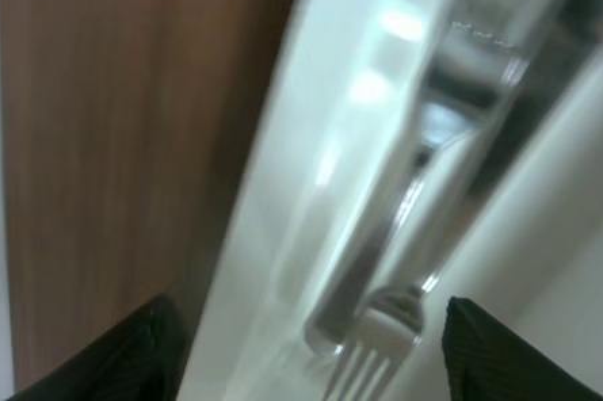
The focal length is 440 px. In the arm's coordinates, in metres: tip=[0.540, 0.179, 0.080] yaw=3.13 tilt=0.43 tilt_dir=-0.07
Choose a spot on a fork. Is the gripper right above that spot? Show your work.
Fork: at (576, 23)
Going straight down, the gripper lands at: (401, 171)
Offset right in the image ≈ 0.045 m
Offset up in the image ≈ 0.056 m
Image right, in the arm's axes = (cos(yaw), sin(yaw)) = (cos(3.13), sin(3.13)) = (-1.000, 0.012)
Image up, in the arm's axes = (-sin(yaw), cos(yaw)) = (-0.012, -1.000)
Move = offset right · image right + offset up · image up = 0.045 · (-1.000, 0.012) + 0.056 · (-0.012, -1.000) = (-0.046, -0.055) m
New position = tip + move = (0.540, 0.179) + (-0.046, -0.055) = (0.494, 0.124) m
Distance to move = √((-0.046)² + (-0.055)²) = 0.072 m
Lined up (within 0.02 m)? 0.072 ≥ 0.02, so no
